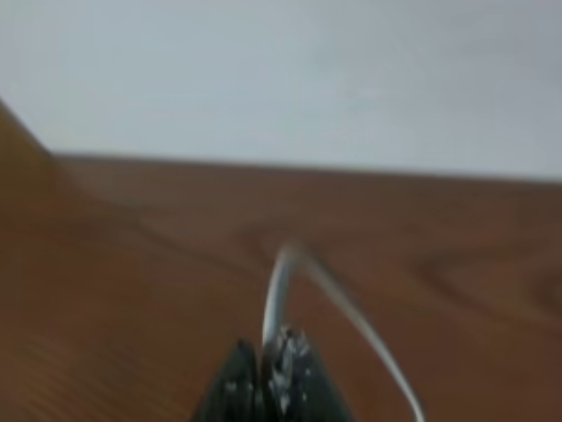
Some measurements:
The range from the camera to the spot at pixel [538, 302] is 45.0 cm.
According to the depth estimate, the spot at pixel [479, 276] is 48.5 cm from the camera.
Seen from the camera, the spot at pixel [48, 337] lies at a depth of 67.1 cm.
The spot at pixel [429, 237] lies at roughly 53.1 cm from the camera.
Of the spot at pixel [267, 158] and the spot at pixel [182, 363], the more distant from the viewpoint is the spot at pixel [267, 158].
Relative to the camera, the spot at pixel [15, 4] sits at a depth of 68.4 cm.
